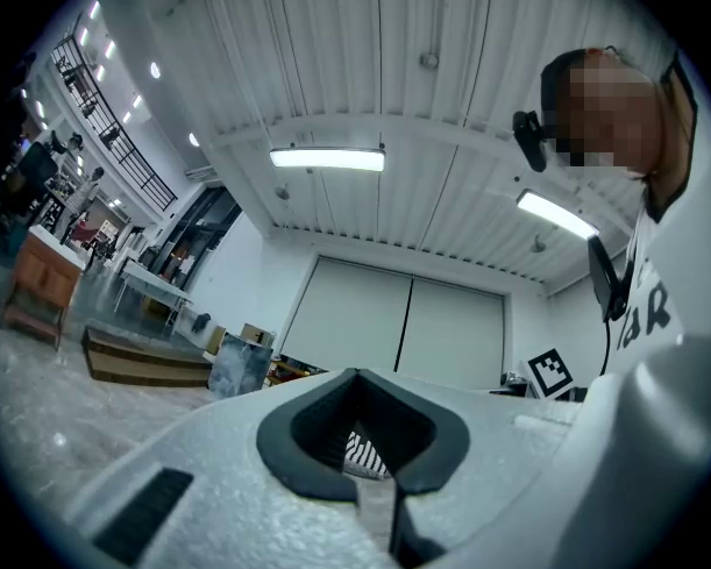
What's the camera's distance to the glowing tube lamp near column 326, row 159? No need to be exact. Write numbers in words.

Five feet.

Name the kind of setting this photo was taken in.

It is a large indoor room with white walls, a high ceiling and a shiny floor.

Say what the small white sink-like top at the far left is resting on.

A brown wooden cabinet

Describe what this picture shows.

A fisheye view looks past a white gripper with a dark opening into a bright room, with a person whose face is blurred at the right.

